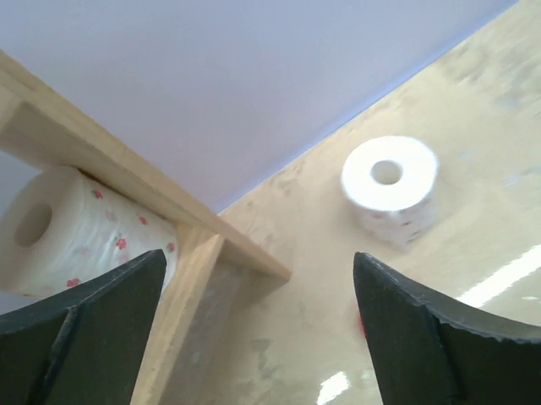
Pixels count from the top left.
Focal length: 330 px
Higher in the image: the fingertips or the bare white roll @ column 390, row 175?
In the image, the bare white roll @ column 390, row 175 appears higher than the fingertips.

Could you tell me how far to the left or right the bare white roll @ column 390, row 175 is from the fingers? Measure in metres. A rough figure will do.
Probably 0.15 metres to the right.

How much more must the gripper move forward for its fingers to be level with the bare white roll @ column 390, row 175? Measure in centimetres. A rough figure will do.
Estimated 21 centimetres.

